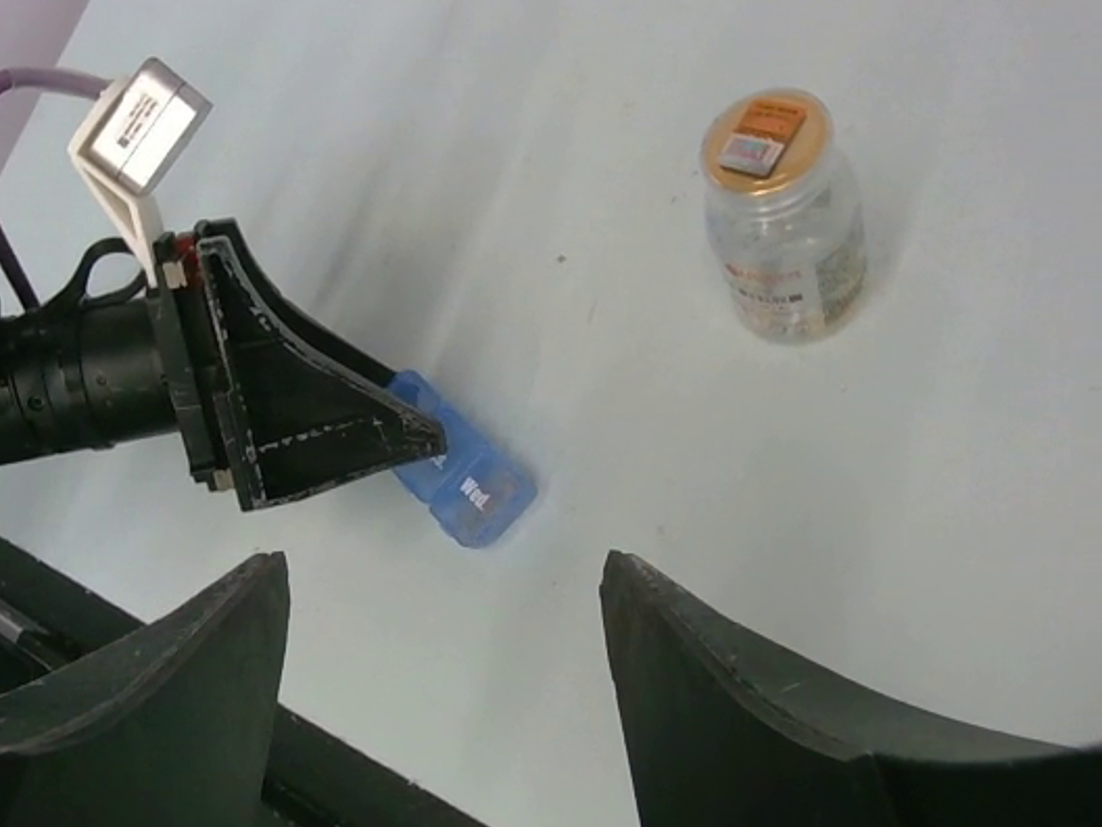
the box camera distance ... 349 mm
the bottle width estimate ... 50 mm
